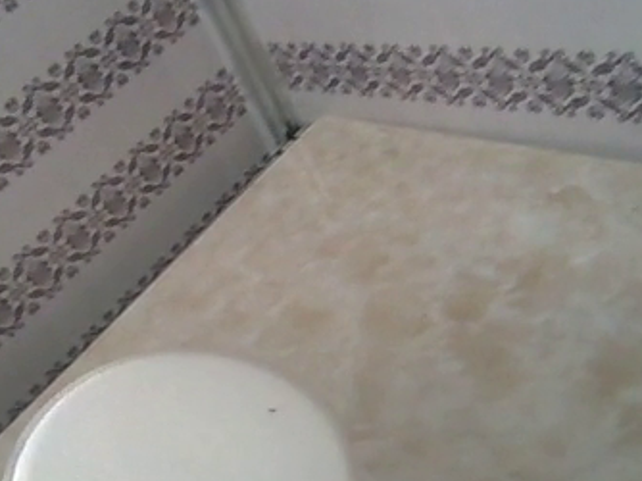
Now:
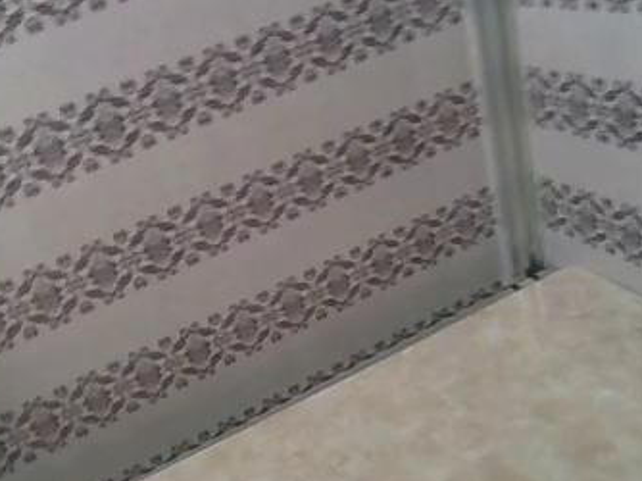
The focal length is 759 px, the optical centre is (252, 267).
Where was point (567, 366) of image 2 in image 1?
[337, 204]
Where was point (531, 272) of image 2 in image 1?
[290, 134]
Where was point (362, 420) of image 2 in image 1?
[173, 317]
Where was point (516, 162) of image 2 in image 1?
[241, 36]
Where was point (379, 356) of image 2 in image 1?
[179, 258]
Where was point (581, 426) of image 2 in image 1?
[359, 250]
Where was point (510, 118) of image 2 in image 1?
out of view
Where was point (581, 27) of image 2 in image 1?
out of view
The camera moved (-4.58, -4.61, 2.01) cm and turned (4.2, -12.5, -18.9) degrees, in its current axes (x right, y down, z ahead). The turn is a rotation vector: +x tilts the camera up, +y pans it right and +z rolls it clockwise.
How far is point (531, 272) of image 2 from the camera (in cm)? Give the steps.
Match in image 1: (290, 134)
Lens distortion: small
Without the rotation = (290, 134) rotated by (-4.2, 12.5, 18.9) degrees = (490, 233)
Disparity in x = 490 - 531 = -41 px
Pixels from centre = 490 - 252 = 238 px
Depth = (focal length * move right - pixels from centre * move ahead) / disparity = (759 * (-4.58) - 238 * 2.01) / (-41) = (-3476.22 - 478.38) / (-41) = -3954.6 / (-41) = 96.5 cm
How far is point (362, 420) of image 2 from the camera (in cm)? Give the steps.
Match in image 1: (173, 317)
Lens distortion: small
Without the rotation = (173, 317) rotated by (-4.2, 12.5, 18.9) degrees = (315, 371)
Disparity in y = 371 - 420 = -49 px
Pixels from centre = 371 - 267 = 104 px
Depth = (focal length * move down - pixels from centre * move ahead) / disparity = (759 * (-4.61) - 104 * 2.01) / (-49) = (-3498.99 - 209.04) / (-49) = -3708.03 / (-49) = 75.7 cm
